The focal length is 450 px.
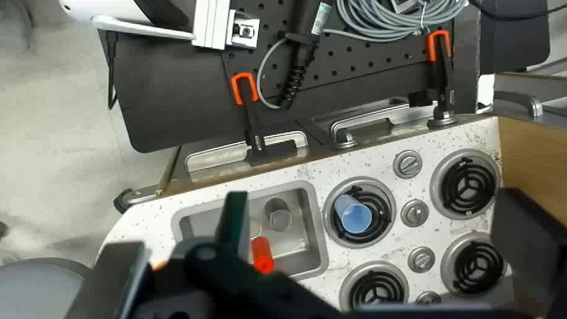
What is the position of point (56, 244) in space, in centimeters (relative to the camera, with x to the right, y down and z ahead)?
(-65.7, 24.8, 133.4)

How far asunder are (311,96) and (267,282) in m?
0.506

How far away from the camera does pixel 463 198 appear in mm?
802

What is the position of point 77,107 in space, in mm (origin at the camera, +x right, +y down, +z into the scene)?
(-559, -142, 1245)

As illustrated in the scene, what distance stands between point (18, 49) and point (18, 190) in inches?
15.33

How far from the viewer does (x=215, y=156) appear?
34.61 inches

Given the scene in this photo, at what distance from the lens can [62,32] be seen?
3.917ft

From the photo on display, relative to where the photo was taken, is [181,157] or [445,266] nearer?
[445,266]

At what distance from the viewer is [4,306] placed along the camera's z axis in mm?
856

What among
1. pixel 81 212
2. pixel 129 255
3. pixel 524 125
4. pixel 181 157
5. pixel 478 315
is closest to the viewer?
pixel 478 315

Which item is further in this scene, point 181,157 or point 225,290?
point 181,157

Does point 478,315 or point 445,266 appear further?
point 445,266

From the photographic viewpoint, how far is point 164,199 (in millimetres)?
755

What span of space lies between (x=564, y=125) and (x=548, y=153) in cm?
4.7

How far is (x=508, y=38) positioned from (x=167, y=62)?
454mm

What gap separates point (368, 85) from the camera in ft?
1.954

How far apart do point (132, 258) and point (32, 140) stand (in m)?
1.315

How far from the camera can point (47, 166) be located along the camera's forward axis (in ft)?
4.175

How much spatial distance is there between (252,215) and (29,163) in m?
0.765

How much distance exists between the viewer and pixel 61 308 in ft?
2.848

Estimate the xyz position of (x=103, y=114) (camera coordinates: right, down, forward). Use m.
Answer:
(-0.496, -0.123, 1.258)

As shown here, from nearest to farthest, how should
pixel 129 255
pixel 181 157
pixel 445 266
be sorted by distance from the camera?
pixel 129 255
pixel 445 266
pixel 181 157

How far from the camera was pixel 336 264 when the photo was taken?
0.804 meters
